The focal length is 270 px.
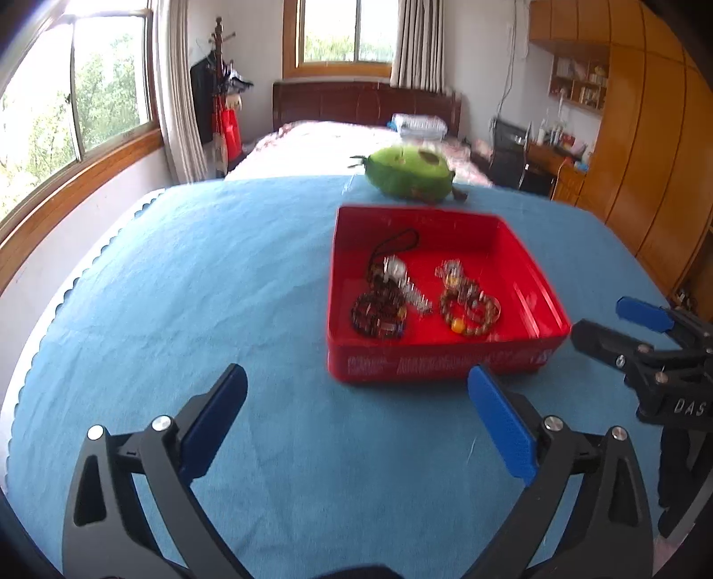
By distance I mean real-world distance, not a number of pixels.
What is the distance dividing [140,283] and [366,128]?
88.81 inches

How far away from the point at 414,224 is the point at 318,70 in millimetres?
2570

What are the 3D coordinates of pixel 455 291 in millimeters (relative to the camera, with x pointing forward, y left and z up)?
(341, -127, 3)

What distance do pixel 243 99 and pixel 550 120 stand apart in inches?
126.18

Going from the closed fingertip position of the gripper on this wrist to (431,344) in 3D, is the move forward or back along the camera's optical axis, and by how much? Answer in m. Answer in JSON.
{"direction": "forward", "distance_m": 0.091}

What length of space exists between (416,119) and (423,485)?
249.2 cm

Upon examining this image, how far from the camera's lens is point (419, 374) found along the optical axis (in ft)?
0.84

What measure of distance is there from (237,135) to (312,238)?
2.06 m

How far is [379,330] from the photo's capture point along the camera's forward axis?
0.996ft

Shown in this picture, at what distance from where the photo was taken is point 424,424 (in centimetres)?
23.3

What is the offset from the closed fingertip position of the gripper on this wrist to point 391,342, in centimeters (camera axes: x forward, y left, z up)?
(9.0, -2.7, -0.6)

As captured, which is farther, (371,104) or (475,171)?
(371,104)

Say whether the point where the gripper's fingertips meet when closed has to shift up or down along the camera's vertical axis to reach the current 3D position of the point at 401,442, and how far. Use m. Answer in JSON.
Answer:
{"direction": "down", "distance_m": 0.100}

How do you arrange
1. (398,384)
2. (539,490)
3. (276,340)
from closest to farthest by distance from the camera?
1. (539,490)
2. (398,384)
3. (276,340)

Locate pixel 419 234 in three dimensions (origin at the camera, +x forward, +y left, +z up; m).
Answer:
(0.405, -0.094, 0.090)

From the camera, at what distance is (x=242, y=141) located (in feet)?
7.35

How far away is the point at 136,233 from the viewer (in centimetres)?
45.5

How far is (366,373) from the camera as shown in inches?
9.92

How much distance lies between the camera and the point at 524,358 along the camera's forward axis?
0.820 feet

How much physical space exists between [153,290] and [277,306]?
0.22 m

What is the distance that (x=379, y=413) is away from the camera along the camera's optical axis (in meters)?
0.24

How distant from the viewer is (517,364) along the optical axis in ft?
0.85

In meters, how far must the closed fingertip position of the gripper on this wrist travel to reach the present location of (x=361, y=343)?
0.09

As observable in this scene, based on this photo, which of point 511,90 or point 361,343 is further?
point 511,90

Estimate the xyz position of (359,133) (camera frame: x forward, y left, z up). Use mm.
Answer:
(1997, -17, 1325)

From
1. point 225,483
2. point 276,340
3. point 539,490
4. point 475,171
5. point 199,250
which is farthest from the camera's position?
point 475,171

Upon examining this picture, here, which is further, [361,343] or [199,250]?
[199,250]
